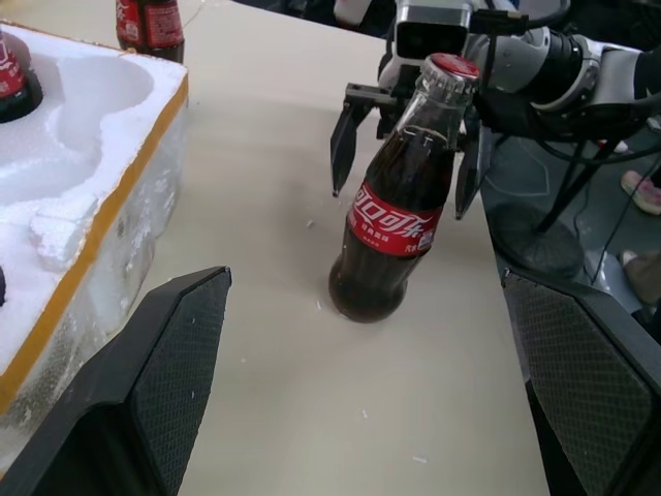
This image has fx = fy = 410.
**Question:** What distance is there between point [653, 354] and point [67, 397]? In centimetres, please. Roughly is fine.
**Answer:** Approx. 9 cm.

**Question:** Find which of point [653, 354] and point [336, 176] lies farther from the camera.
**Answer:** Point [336, 176].

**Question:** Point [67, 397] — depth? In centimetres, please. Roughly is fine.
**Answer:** Approx. 6 cm.

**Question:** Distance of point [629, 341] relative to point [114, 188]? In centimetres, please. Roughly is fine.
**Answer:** Approx. 21 cm.

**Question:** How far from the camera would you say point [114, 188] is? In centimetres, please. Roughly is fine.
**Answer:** Approx. 20 cm.

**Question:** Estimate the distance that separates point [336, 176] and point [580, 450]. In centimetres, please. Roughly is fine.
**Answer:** Approx. 24 cm.

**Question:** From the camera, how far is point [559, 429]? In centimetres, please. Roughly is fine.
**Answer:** Approx. 8 cm.

